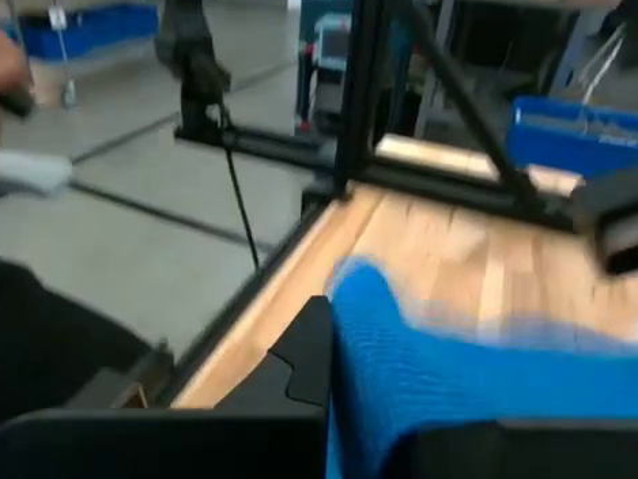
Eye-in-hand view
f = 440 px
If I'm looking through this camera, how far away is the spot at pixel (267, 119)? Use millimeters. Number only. 2891
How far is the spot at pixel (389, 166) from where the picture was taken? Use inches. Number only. 23.6
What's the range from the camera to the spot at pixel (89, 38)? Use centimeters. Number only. 301.7
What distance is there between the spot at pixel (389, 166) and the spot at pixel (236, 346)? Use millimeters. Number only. 354
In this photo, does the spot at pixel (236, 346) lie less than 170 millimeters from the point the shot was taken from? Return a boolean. False
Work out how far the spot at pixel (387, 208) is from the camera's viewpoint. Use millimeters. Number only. 539
